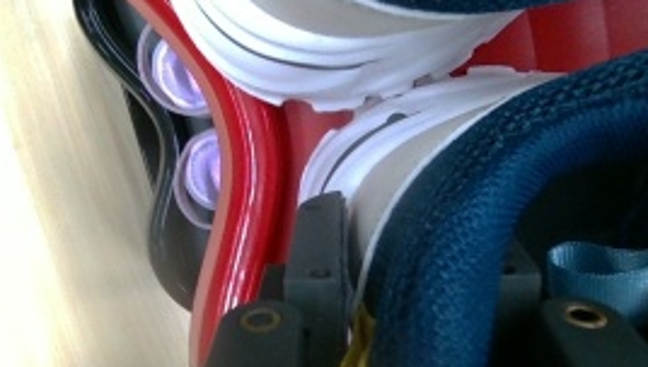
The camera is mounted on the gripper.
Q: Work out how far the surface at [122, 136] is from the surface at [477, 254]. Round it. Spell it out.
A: Sixteen inches.
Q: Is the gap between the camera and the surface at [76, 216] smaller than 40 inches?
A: Yes.
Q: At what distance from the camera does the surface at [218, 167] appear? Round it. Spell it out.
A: Thirteen inches.
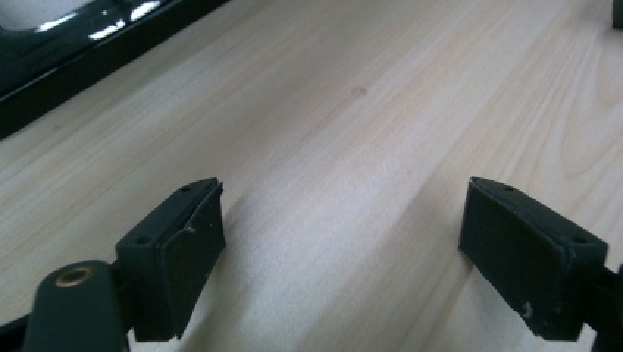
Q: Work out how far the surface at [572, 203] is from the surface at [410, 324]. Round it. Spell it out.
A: Three inches.
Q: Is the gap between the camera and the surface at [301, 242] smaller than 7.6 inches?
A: Yes.
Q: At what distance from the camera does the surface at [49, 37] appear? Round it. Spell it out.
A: Five inches.
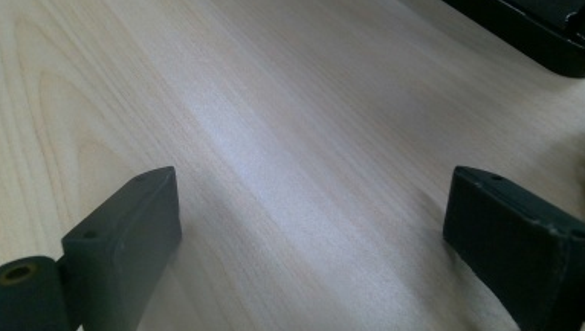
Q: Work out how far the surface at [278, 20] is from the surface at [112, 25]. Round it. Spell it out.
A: Three inches.
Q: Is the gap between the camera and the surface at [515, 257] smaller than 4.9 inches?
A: Yes.
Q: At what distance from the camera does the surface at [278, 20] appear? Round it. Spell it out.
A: Six inches.
